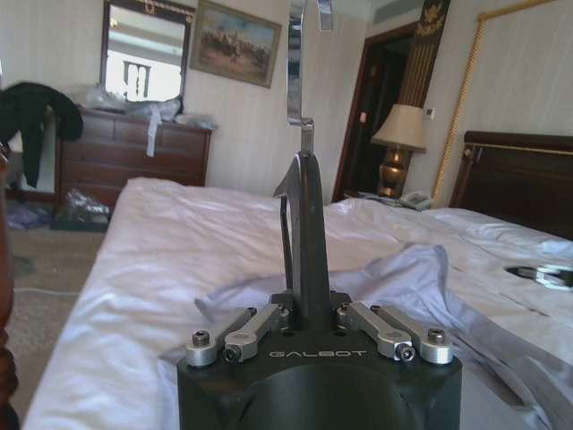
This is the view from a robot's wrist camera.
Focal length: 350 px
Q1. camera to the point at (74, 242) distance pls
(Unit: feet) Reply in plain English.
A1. About 8.0 feet.

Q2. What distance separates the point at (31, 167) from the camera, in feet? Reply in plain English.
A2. Roughly 7.9 feet.

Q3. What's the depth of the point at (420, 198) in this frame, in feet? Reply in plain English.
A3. 8.6 feet, roughly.

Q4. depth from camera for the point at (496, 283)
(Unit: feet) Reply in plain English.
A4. I'd estimate 3.4 feet.

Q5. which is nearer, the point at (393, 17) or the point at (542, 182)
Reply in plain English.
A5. The point at (542, 182) sits closer.

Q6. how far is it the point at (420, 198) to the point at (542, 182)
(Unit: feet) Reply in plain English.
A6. That's roughly 2.6 feet.

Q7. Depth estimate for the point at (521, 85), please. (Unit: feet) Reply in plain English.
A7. 7.1 feet from the camera.

